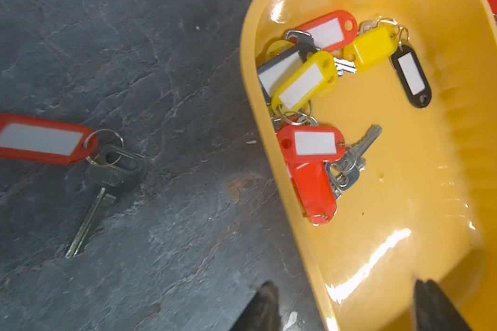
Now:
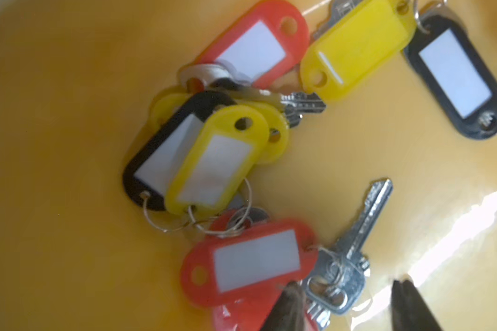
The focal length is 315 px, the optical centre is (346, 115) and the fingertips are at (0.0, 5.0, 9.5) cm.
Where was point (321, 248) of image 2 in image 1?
[345, 148]
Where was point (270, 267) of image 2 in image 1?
[321, 149]
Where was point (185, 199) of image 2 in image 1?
[282, 99]
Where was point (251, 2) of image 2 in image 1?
[333, 9]
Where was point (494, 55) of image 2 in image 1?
[427, 68]
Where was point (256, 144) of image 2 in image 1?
[325, 78]
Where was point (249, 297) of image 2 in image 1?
[310, 162]
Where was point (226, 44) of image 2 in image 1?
[314, 25]
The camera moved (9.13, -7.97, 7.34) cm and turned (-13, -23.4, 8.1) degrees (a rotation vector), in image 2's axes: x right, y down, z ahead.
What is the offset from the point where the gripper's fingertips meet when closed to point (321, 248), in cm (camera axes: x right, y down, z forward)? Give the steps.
In image 1: (345, 148)
Lens distortion: small
Corrected for the turn = (345, 148) rotated by (13, 23.4, -8.1) degrees = (481, 65)
Disparity in y = 65 − 248 = -183 px
Pixels from centre = 65 − 115 = -50 px
Depth = (focal length × move down − pixels from centre × move ahead) / disparity = (315 × (-7.97) − (-50) × 7.34) / (-183) = (-2510.55 − (-367)) / (-183) = -2143.55 / (-183) = 11.7 cm
Right of the camera ≈ -1.0 cm
Down from the camera ≈ 4.6 cm
From the fingertips = (right, down, depth) − fingertips = (-1.0, 4.6, 11.7) − (0.0, 5.0, 9.5) = (-1.0, -0.4, 2.2) cm
Between the fingers? no
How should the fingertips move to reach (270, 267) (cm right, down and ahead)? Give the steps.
In image 1: (321, 149)
Lens distortion: small
Corrected for the turn = (321, 149) rotated by (13, 23.4, -8.1) degrees = (454, 70)
Disparity in y = 70 − 267 = -197 px
Pixels from centre = 70 − 115 = -45 px
Depth = (focal length × move down − pixels from centre × move ahead) / disparity = (315 × (-7.97) − (-45) × 7.34) / (-197) = (-2510.55 − (-330.3)) / (-197) = -2180.25 / (-197) = 11.1 cm
Right of the camera ≈ -2.7 cm
Down from the camera ≈ 5.0 cm
From the fingertips = (right, down, depth) − fingertips = (-2.7, 5.0, 11.1) − (0.0, 5.0, 9.5) = (-2.7, 0.0, 1.6) cm
Between the fingers? maybe
